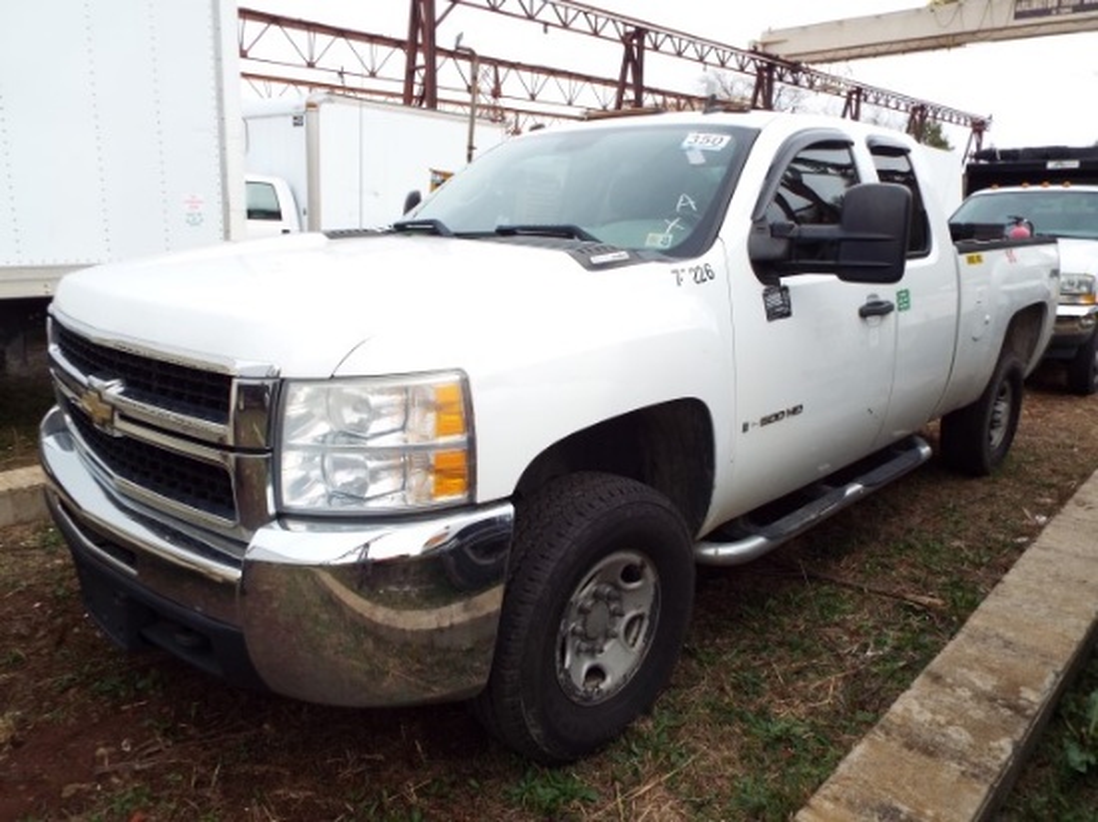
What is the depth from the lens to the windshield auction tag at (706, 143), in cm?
318.6
